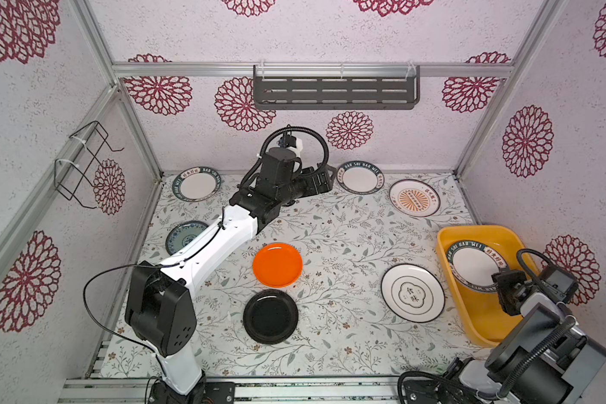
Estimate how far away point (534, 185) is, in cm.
91.4
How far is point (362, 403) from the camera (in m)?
0.753
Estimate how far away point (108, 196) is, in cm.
97.6
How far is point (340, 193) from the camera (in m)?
1.184
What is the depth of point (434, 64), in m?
0.958
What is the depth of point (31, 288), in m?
0.686
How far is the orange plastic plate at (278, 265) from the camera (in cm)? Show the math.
Edges: (261, 248), (295, 282)
Actual span ≈ 14.8 cm
Apparent span = √((295 - 261)² + (282 - 248)²) = 48 px
Focal length ≈ 320 px
Depth = focal length · actual span / apparent span = 320 · 14.8 / 48 = 98.7 cm
